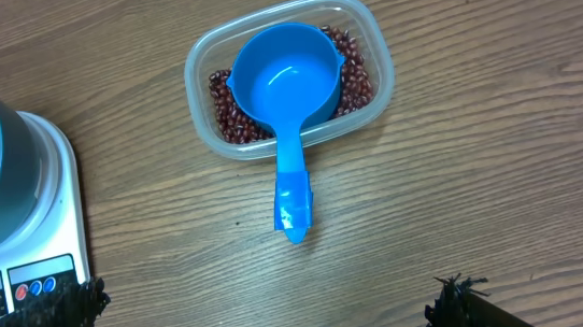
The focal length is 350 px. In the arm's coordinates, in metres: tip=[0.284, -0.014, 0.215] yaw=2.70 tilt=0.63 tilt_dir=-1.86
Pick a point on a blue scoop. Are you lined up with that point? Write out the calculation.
Blue scoop: at (287, 79)
Where the gripper would land, going straight down: (297, 260)
Offset right in the image ≈ -0.005 m
Offset up in the image ≈ 0.160 m
Image right, in the arm's axes = (cos(yaw), sin(yaw)) = (cos(2.70), sin(2.70)) = (-0.904, 0.427)
Image up, in the arm's axes = (-sin(yaw), cos(yaw)) = (-0.427, -0.904)
Move = offset right × image right + offset up × image up = -0.005 × (-0.904, 0.427) + 0.160 × (-0.427, -0.904) = (-0.064, -0.147) m
New position = tip + move = (0.284, -0.014) + (-0.064, -0.147) = (0.220, -0.161) m
Length of the move = √((-0.064)² + (-0.147)²) = 0.160 m
Lined up (within 0.02 m)? 0.160 ≥ 0.02, so no
